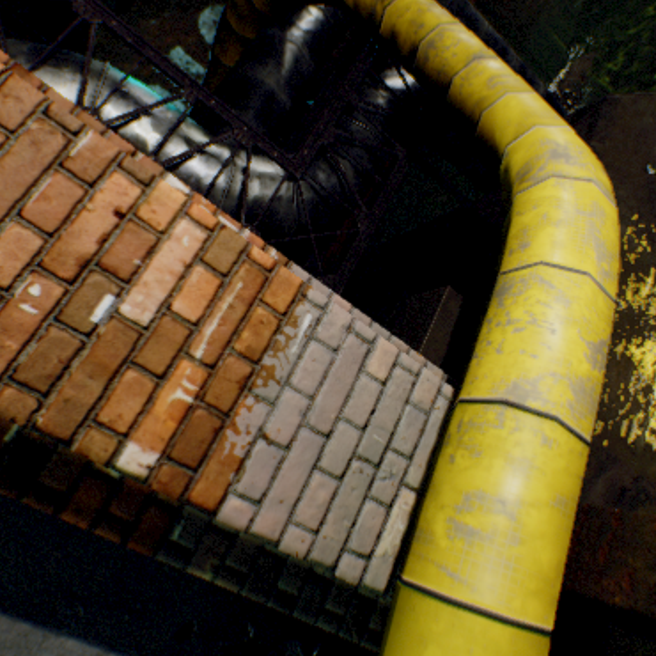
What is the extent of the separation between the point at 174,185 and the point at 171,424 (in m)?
0.77

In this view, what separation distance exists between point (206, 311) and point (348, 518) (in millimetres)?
691

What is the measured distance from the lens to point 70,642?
1.88m

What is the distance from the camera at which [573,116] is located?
3.46 m

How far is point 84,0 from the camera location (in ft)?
10.4

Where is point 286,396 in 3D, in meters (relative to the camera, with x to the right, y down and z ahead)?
(-0.11, 0.18, 1.56)

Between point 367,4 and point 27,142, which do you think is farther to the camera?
point 367,4

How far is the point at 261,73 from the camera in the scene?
191 inches

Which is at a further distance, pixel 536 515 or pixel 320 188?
pixel 320 188

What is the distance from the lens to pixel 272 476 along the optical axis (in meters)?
1.51

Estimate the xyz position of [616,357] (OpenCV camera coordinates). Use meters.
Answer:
(1.27, 0.13, 2.38)

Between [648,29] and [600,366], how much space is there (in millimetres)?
16804

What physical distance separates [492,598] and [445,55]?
2.91 m

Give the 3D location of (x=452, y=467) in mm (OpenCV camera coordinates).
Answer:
(340, 374, 1505)

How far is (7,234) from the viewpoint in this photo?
1311mm

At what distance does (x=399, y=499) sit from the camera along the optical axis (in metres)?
1.68

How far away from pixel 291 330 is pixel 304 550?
59 centimetres

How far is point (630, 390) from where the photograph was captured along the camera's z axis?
7.44ft

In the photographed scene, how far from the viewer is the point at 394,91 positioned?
418 centimetres

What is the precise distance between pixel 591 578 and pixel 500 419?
18.6 inches

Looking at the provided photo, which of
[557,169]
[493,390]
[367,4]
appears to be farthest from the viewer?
[367,4]

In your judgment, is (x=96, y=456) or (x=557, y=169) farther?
(x=557, y=169)

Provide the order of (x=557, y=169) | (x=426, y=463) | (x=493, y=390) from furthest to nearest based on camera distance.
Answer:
(x=557, y=169)
(x=426, y=463)
(x=493, y=390)
